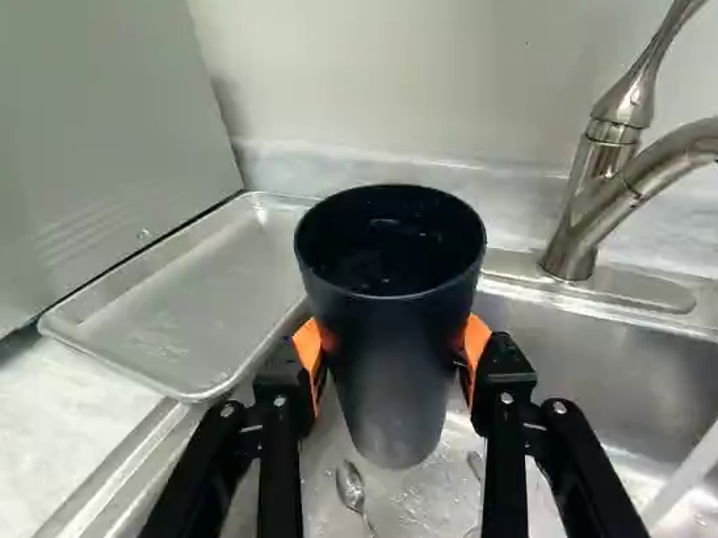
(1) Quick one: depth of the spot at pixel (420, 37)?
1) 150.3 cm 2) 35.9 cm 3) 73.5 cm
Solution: 2)
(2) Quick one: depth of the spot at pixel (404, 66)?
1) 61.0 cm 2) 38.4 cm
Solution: 2)
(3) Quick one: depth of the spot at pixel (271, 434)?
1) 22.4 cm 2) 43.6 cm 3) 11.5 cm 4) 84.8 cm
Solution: 3)
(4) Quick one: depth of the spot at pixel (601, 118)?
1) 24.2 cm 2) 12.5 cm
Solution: 1)
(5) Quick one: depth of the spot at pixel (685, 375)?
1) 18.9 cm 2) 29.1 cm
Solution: 2)
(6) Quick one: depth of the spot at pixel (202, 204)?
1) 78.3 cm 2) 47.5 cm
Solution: 2)
